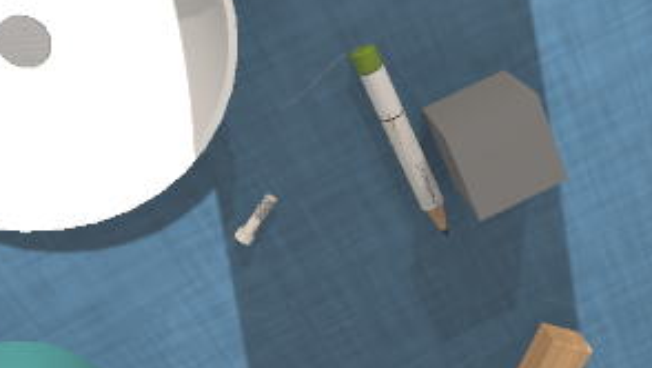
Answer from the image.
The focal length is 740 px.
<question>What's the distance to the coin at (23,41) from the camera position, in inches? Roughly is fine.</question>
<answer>11 in</answer>
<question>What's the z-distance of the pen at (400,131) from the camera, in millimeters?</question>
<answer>308 mm</answer>
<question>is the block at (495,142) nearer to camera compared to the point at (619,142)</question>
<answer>yes</answer>
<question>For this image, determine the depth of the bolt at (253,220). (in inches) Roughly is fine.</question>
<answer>13 in</answer>
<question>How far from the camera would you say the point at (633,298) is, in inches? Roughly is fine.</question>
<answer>14 in</answer>
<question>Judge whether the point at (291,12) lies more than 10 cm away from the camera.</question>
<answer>yes</answer>
